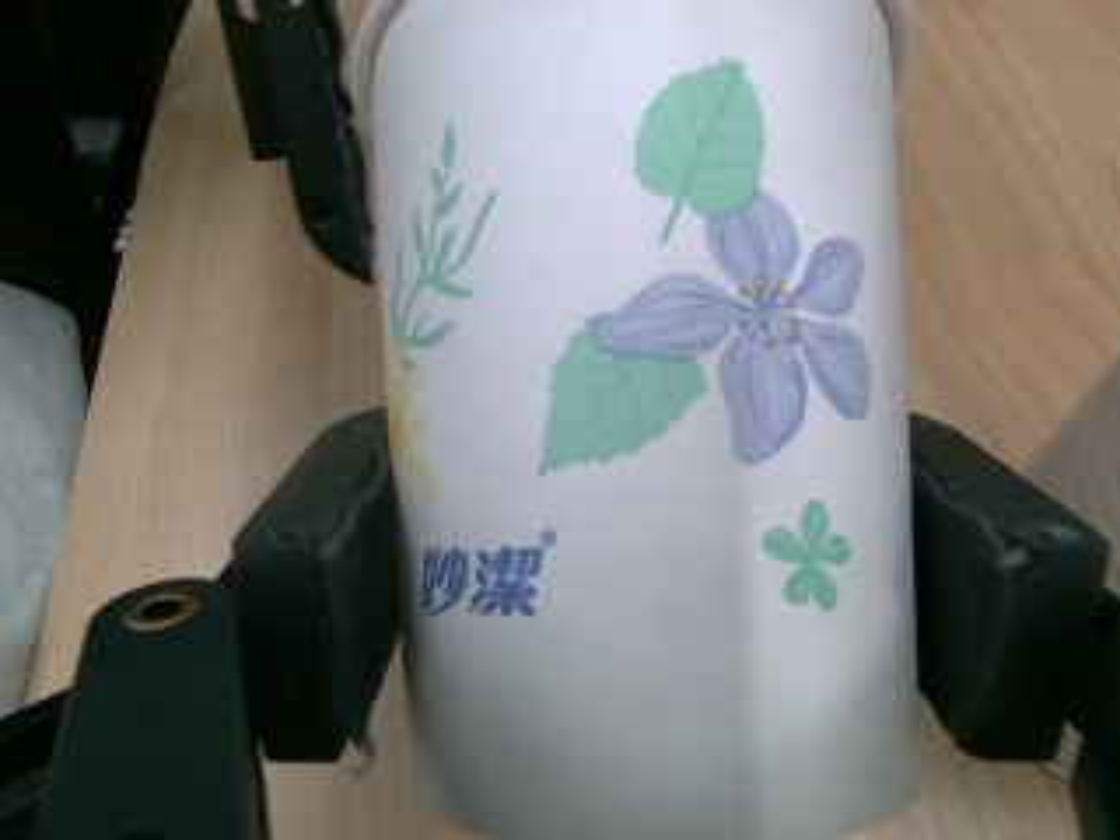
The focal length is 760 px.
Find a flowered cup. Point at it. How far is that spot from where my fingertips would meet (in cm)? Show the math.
Where the fingertips would meet: pixel (629, 463), depth: about 11.2 cm
Flowered cup: pixel (638, 246), depth: about 6.7 cm
Forward = object depth - fingertip depth = 6.7 - 11.2 = -4.5 cm
Right of the fingertips: about -0.3 cm
Down from the fingertips: about -2.2 cm
Straight-line distance = sqrt(forward^2 + right^2 + down^2) = sqrt((-4.5)^2 + (-0.3)^2 + (-2.2)^2) = 5.0 cm
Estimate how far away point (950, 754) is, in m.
0.168
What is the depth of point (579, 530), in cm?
6.8
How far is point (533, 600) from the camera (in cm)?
6.9
